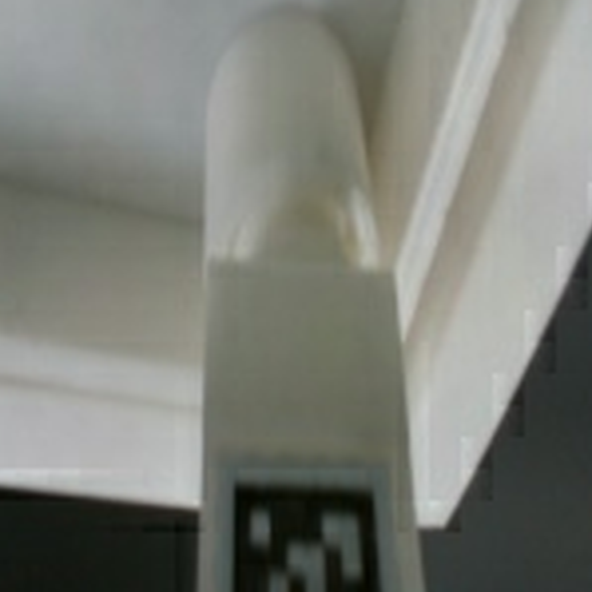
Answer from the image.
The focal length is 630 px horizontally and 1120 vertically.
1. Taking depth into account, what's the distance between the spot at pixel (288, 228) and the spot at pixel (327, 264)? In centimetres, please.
0.8
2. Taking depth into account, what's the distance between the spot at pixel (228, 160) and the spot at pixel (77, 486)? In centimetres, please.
5.8
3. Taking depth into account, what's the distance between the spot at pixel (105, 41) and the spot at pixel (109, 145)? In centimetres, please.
1.4
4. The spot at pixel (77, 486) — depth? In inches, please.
5.4
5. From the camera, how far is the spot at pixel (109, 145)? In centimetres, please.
13.2
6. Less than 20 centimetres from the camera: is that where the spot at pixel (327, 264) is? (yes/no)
Yes
